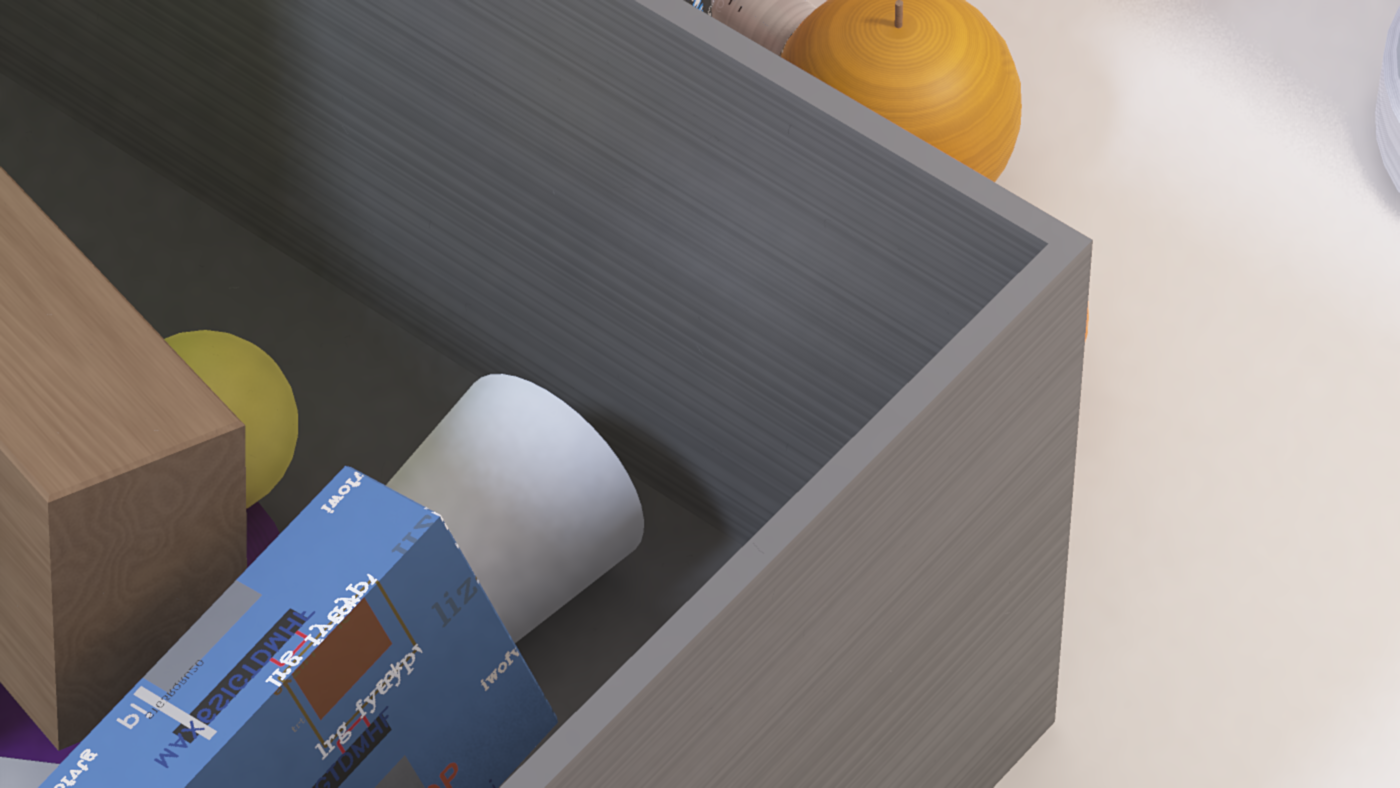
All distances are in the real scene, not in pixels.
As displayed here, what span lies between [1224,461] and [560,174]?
23.9 centimetres

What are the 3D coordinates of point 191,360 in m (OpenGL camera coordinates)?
(-0.151, 0.010, -1.503)

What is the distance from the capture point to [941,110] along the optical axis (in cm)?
158.3

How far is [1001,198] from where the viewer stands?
1351 mm

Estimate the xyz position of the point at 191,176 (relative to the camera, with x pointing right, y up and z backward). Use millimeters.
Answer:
(-164, 70, -1636)

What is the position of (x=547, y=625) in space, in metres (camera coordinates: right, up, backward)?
(-0.046, -0.070, -1.533)

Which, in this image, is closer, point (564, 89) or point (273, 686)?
point (273, 686)

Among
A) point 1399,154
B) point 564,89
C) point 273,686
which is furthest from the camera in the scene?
point 1399,154

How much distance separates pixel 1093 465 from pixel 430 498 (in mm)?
221

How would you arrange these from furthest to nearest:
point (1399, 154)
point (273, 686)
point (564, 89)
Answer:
1. point (1399, 154)
2. point (564, 89)
3. point (273, 686)

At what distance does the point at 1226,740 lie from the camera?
4.946ft

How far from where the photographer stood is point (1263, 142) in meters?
1.658

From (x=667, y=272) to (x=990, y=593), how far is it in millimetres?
144

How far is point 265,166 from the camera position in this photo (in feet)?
5.246

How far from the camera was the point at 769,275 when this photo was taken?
4.733 ft

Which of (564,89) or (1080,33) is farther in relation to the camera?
(1080,33)

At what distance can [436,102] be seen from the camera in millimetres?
1504

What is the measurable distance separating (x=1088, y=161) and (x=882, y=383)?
23.8 cm

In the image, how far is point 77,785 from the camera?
127.5 cm

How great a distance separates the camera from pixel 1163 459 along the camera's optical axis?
1575 mm

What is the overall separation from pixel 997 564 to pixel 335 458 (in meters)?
0.260

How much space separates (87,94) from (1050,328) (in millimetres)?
426

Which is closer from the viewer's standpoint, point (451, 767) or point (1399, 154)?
point (451, 767)
